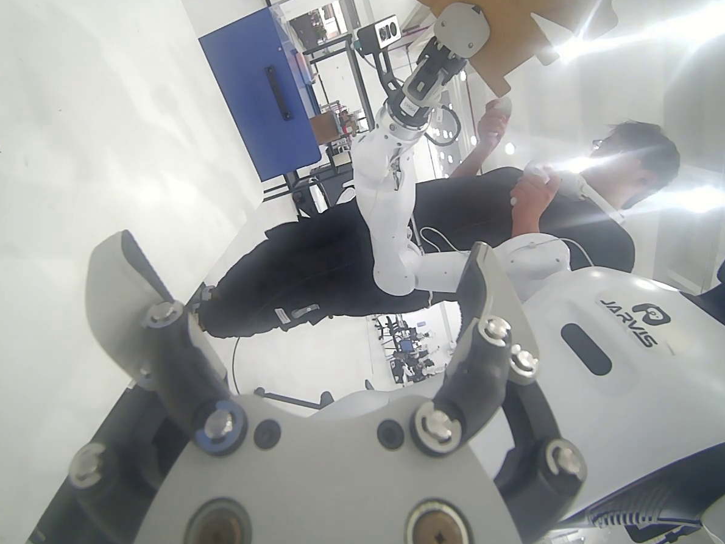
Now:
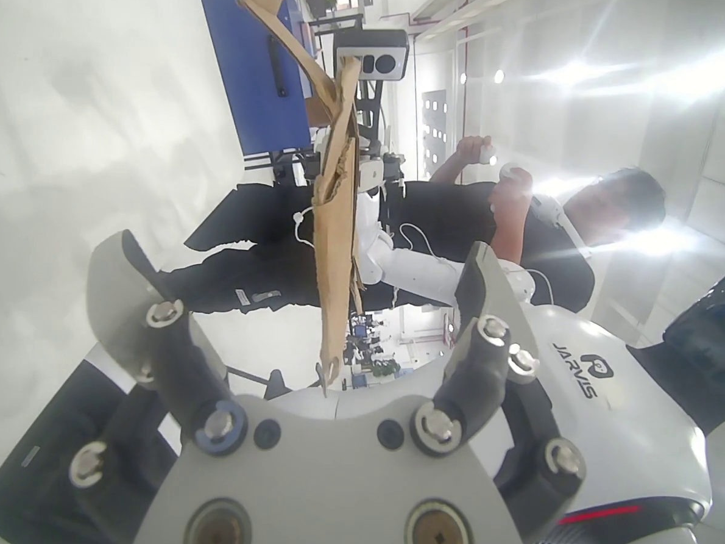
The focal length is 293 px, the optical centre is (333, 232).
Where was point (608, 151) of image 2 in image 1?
[629, 116]
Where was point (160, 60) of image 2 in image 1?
[173, 102]
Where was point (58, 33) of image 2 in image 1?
[83, 87]
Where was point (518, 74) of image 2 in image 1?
hidden
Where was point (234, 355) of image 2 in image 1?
[282, 380]
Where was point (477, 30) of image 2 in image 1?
hidden
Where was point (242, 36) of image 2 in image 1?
[242, 73]
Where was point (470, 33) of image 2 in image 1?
hidden
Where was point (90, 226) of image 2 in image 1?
hidden
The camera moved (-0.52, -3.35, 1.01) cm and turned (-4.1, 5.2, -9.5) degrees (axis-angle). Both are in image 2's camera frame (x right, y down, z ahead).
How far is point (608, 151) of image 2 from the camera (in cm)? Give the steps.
Same point in image 1: (629, 116)
Lens distortion: too large to triangulate
Estimated depth ≈ 420.2 cm
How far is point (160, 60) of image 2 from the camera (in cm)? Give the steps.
Same point in image 1: (173, 102)
Lens distortion: too large to triangulate
Estimated depth ≈ 39.8 cm
